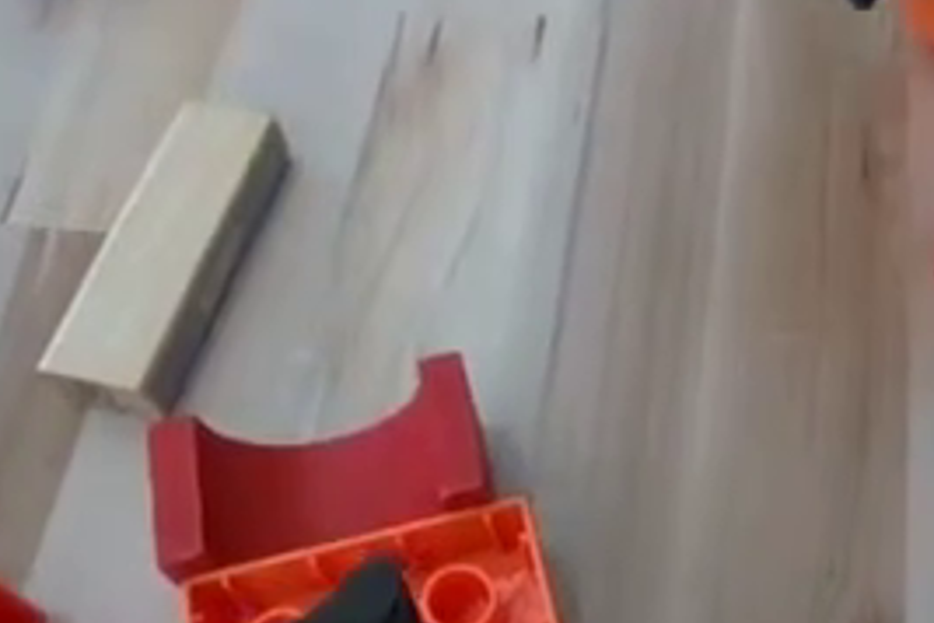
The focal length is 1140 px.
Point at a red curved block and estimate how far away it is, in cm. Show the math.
Location: (253, 502)
Endpoints: (155, 505), (479, 429)
Span in the image = sqrt((479 - 155)^2 + (505 - 429)^2) = 333 px
True span: about 5.9 cm
Distance = focal length * true span / span in the image = 1140 * 5.9 / 333 = 20.2 cm
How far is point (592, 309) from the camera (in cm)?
25.1
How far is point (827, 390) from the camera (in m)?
0.24
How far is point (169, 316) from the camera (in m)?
0.24
